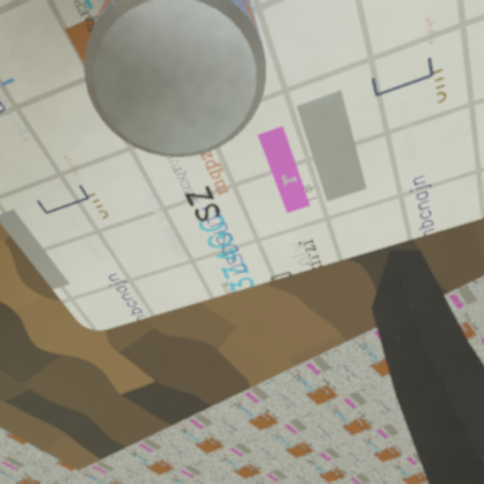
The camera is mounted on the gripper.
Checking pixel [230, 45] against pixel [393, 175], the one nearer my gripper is pixel [230, 45].
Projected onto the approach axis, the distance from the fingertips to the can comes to 106 mm.
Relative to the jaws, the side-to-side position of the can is 5 mm to the left.
